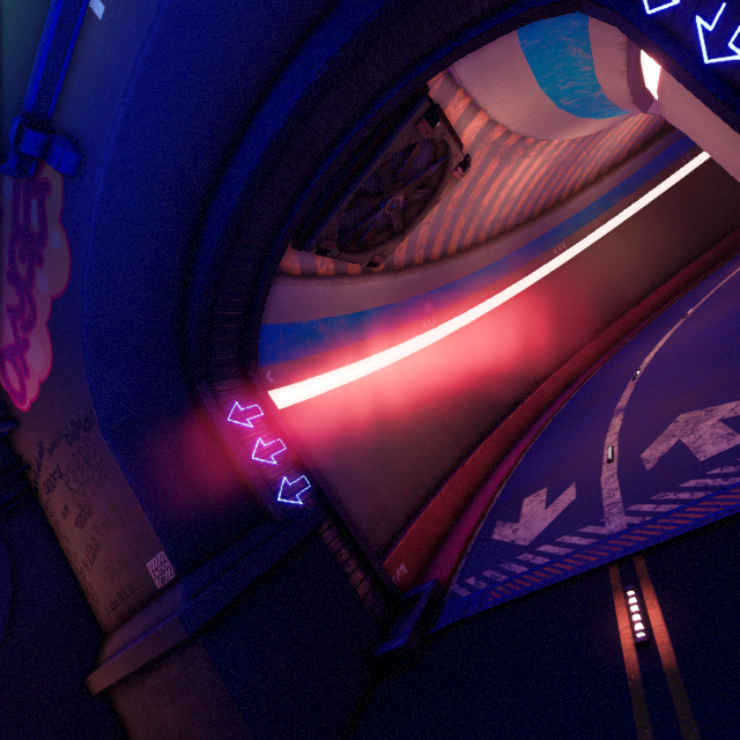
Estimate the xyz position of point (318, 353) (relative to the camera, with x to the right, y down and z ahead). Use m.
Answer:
(-2.28, -0.74, 16.41)

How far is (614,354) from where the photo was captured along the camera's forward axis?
26094 mm

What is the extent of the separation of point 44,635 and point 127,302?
8.52 metres

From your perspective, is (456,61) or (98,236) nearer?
(98,236)

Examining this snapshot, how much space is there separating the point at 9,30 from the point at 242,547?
11.5 meters

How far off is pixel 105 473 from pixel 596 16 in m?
14.4

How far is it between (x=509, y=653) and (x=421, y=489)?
31.1ft

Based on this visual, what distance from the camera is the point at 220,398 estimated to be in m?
11.5

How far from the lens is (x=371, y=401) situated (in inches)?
700

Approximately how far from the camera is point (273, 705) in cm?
724

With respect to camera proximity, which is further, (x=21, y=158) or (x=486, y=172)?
(x=486, y=172)

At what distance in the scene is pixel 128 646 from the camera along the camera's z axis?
8.12m

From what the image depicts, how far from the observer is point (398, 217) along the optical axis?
47.6 feet

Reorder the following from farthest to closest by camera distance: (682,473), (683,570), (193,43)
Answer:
1. (682,473)
2. (193,43)
3. (683,570)

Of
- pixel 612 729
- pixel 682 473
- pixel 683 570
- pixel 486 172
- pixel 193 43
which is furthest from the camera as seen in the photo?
pixel 486 172

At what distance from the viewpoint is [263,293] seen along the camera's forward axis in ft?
39.4

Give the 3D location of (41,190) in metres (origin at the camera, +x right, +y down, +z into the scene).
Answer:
(-7.45, -4.07, 8.38)

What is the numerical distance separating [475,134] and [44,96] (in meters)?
13.2

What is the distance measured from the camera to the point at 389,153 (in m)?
10.6

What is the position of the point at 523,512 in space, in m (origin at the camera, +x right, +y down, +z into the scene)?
(5.00, 4.66, 12.09)

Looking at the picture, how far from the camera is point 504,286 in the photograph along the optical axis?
2870 cm

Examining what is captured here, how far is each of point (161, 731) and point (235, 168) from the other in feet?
43.1
